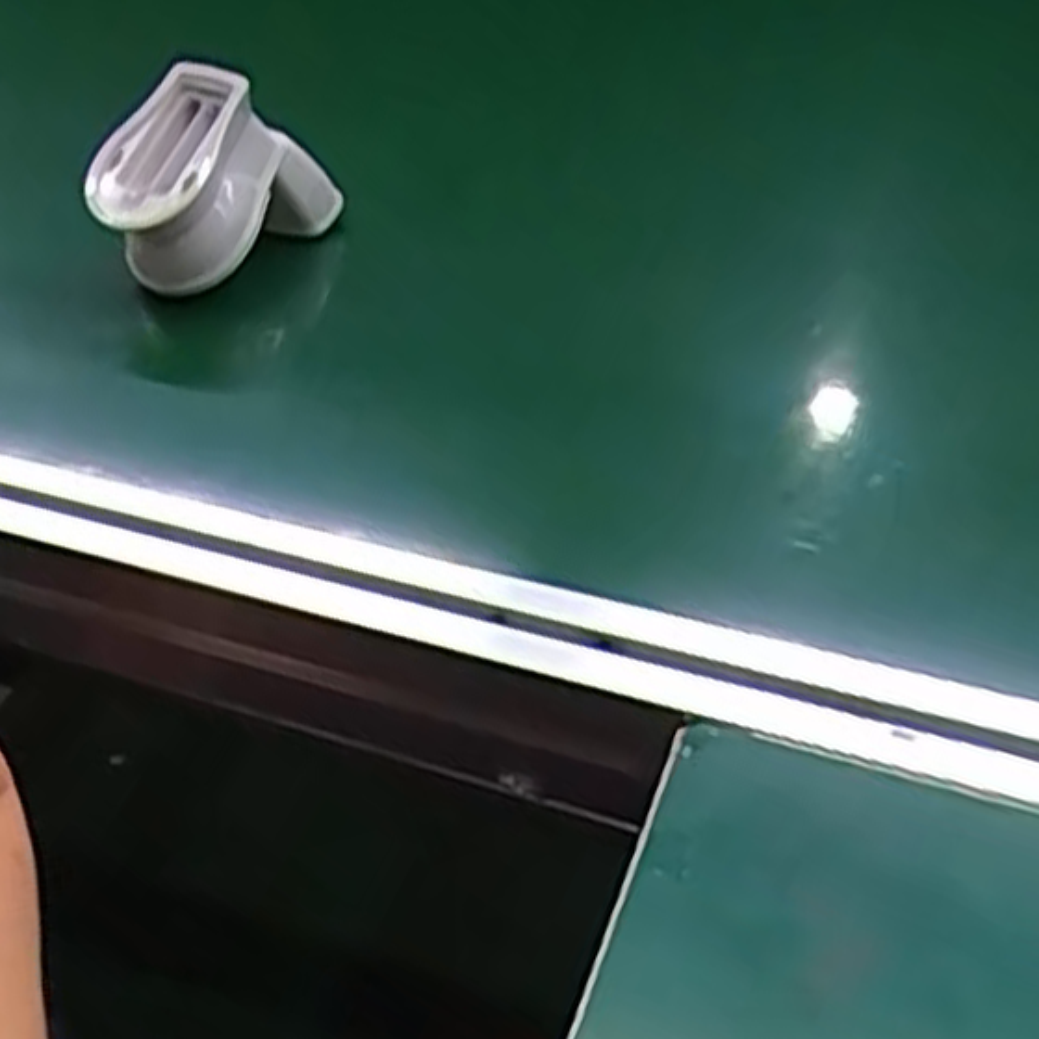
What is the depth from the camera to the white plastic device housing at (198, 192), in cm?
60.5
